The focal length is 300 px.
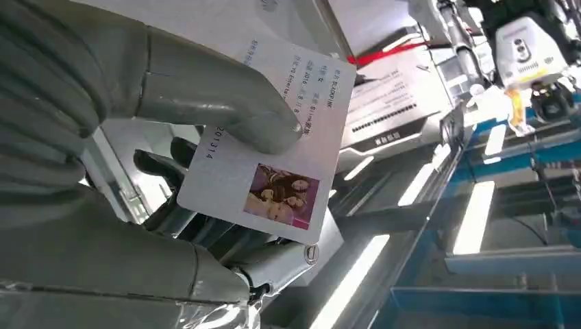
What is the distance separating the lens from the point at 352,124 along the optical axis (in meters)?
8.48

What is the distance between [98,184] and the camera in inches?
103.58

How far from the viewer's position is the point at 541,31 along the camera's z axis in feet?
4.96
